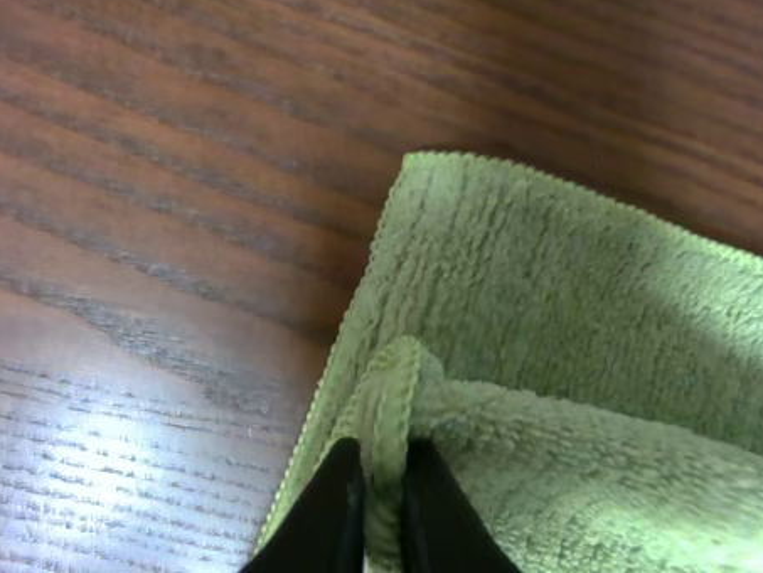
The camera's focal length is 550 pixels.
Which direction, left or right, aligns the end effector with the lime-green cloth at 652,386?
Right
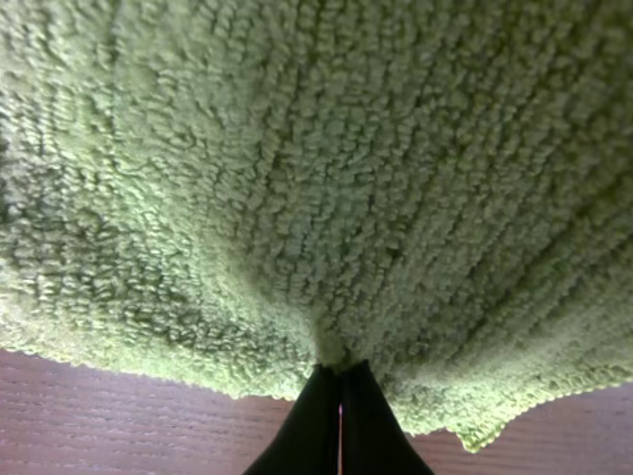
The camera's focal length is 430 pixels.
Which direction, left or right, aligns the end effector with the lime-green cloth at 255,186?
Left
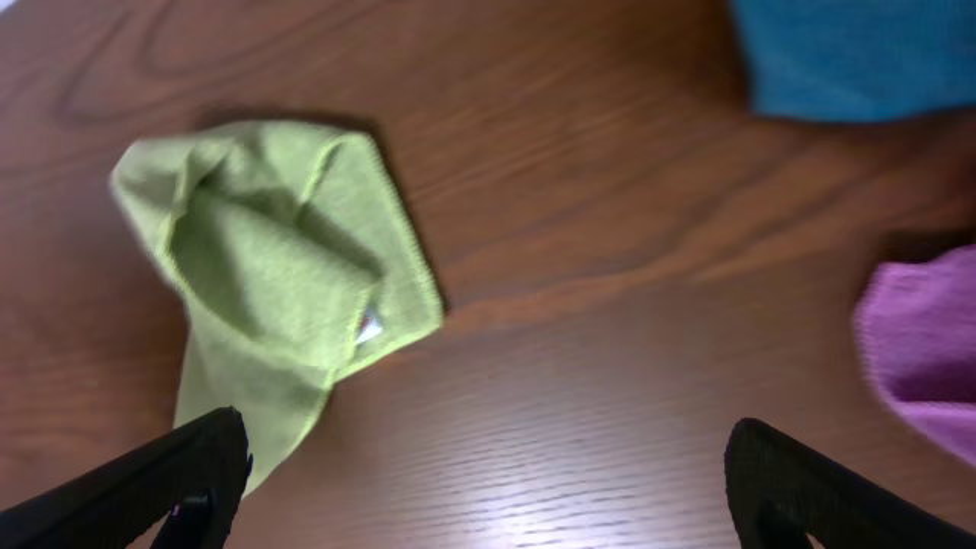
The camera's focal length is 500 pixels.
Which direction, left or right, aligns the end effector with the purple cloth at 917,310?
Right
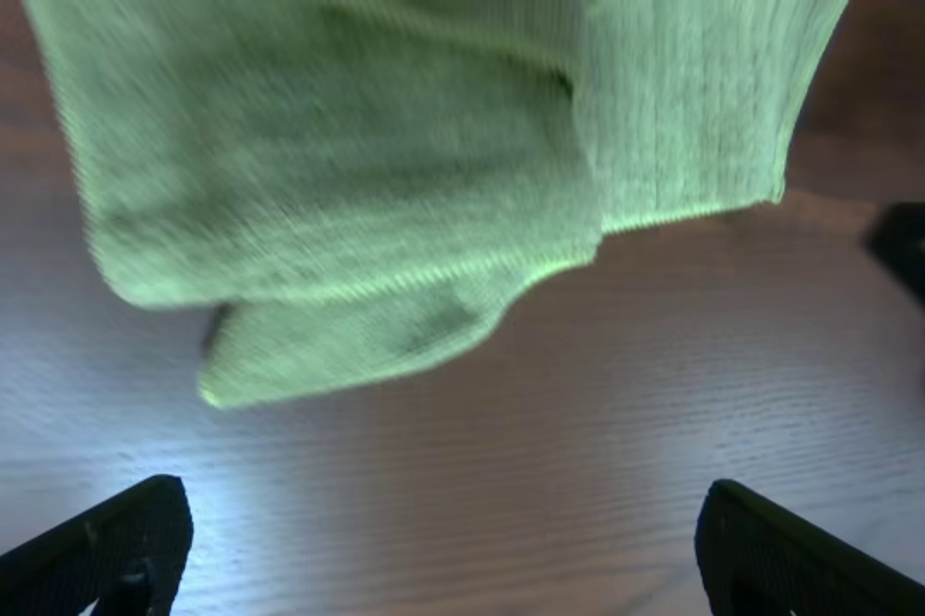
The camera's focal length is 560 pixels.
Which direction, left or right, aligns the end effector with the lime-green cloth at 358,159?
Left
